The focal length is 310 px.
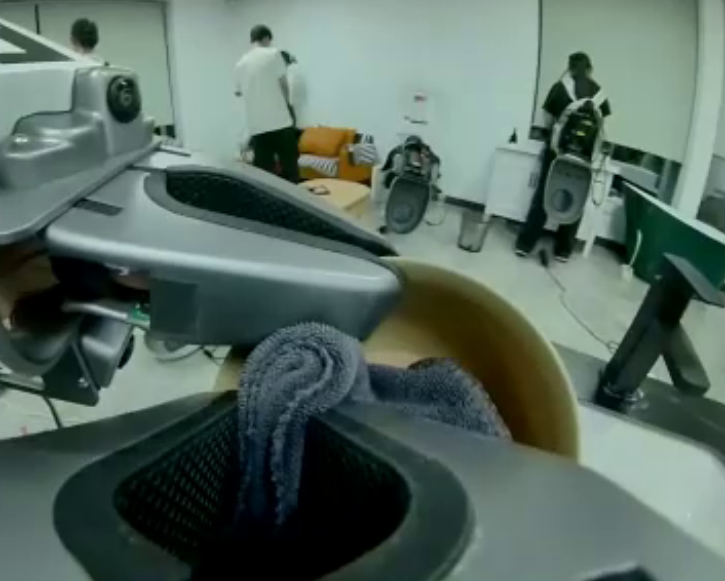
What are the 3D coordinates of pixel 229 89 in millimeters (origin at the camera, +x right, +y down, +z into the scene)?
(-1875, -3051, 3759)

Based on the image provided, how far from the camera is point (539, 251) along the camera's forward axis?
2.592 meters

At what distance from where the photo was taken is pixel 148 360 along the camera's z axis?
135.2 centimetres

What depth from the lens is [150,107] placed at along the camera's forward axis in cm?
303.8

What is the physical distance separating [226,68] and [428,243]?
12.833 feet

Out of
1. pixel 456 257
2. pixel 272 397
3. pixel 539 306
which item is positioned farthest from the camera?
pixel 456 257

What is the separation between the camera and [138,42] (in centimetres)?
243.7

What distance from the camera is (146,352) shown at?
4.543 ft

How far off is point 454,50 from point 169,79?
3640mm

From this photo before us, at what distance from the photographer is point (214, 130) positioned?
3.918 m

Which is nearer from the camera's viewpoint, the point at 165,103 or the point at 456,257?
the point at 456,257

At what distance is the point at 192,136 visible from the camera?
3674 mm

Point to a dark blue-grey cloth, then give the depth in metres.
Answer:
(296,393), 0.087 metres

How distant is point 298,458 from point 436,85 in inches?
140.09

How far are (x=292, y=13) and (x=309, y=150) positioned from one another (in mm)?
1866

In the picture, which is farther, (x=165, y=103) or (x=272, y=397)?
(x=165, y=103)

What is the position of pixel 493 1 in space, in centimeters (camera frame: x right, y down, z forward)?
(146.0, -258.6, 223.6)

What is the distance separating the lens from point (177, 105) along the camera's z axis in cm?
328.6
